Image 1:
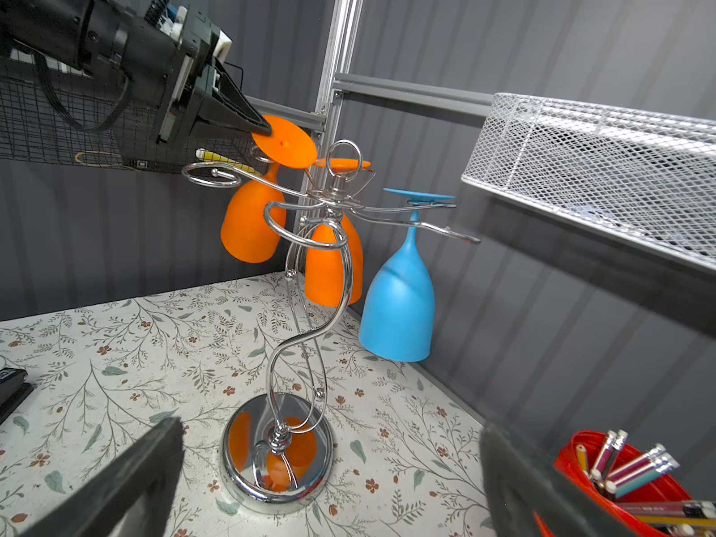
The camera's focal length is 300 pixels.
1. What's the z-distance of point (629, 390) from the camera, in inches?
17.6 inches
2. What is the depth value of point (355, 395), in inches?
20.3 inches
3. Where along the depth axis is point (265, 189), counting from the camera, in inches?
14.2 inches
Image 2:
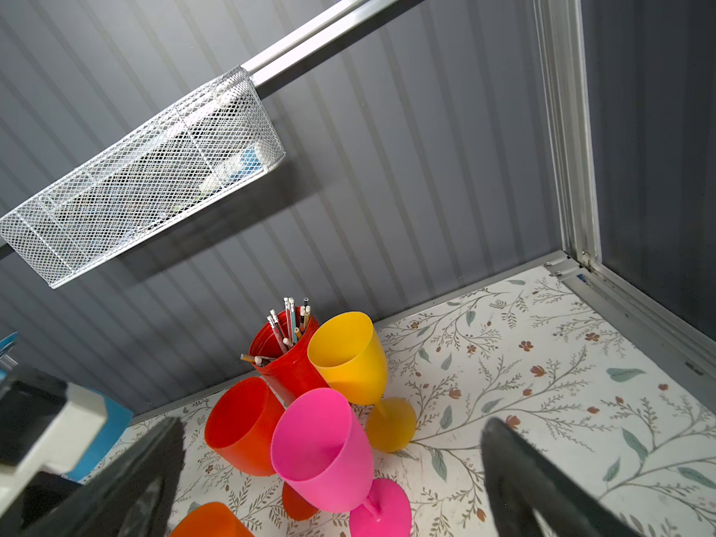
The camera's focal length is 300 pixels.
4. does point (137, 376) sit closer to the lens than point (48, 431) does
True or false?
False
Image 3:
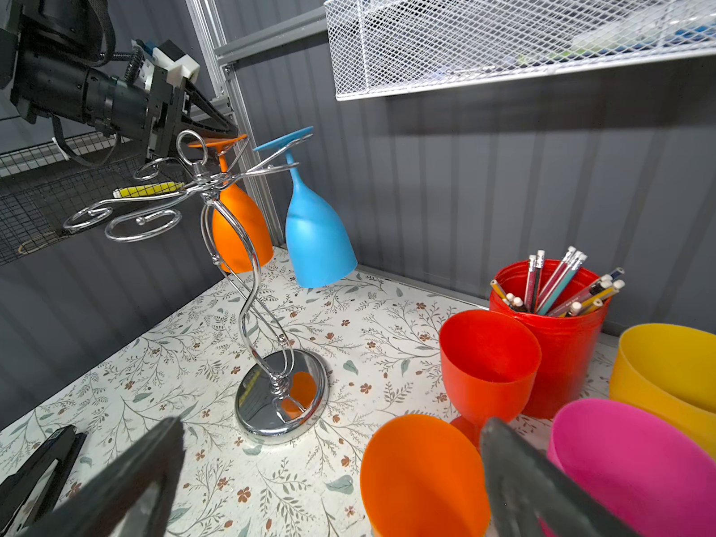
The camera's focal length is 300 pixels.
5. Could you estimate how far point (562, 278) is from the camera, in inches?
14.8 inches
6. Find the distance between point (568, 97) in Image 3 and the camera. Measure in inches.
15.3 inches
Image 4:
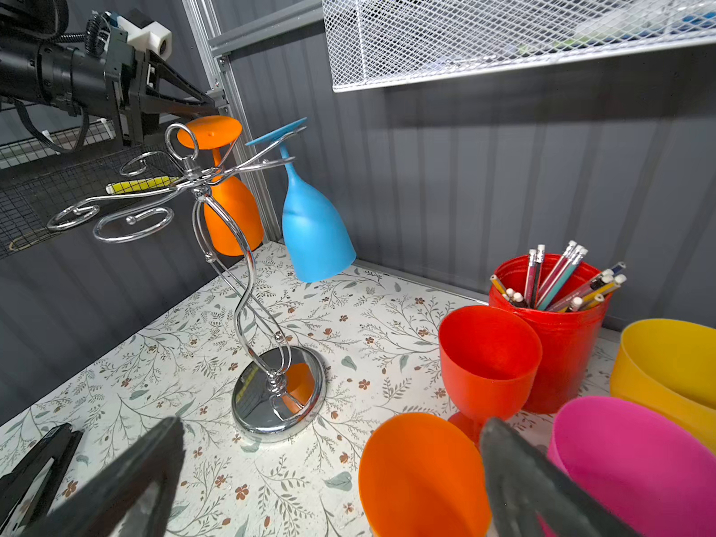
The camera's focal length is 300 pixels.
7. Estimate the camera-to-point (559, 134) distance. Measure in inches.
16.1 inches
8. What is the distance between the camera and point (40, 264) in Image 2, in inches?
15.4 inches
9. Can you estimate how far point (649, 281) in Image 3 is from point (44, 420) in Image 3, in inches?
38.2 inches
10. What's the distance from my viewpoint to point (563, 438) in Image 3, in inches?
9.4 inches
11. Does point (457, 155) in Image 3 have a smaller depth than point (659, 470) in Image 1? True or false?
False
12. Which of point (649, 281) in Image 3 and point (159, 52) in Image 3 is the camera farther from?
Point (649, 281) in Image 3
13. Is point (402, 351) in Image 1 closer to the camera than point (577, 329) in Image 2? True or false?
True
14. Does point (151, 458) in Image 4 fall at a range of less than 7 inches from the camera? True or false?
True
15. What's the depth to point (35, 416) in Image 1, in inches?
13.2 inches
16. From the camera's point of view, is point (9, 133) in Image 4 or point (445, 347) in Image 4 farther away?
Point (9, 133) in Image 4
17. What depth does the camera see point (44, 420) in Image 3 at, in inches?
19.1 inches
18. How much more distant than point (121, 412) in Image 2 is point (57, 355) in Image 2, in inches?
10.3 inches
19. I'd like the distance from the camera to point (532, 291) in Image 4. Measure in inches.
15.1 inches
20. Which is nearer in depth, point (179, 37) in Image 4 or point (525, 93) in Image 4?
Point (525, 93) in Image 4
